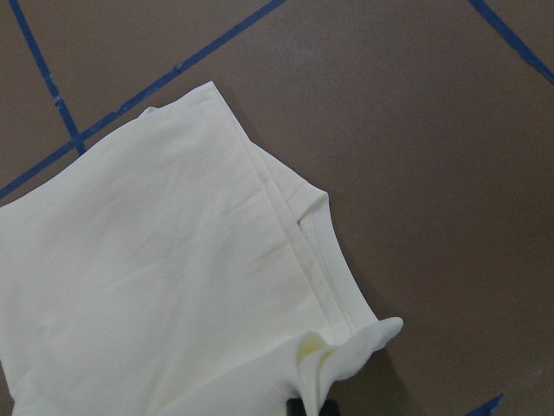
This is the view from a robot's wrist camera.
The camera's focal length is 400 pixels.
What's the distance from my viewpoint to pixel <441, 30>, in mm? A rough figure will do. Pixel <441, 30> has a depth from the camera of 359mm.
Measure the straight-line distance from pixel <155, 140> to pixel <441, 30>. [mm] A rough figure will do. Pixel <441, 30> lies at a distance from pixel <155, 140> of about 286mm.
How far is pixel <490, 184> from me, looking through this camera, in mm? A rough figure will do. The distance from the camera to pixel <490, 184> comes out to 321mm.
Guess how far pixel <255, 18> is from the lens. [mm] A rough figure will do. Measured from the camera, pixel <255, 18> is 404mm away.
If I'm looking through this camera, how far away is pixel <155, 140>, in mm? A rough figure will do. Pixel <155, 140> lies at roughly 397mm from the camera.
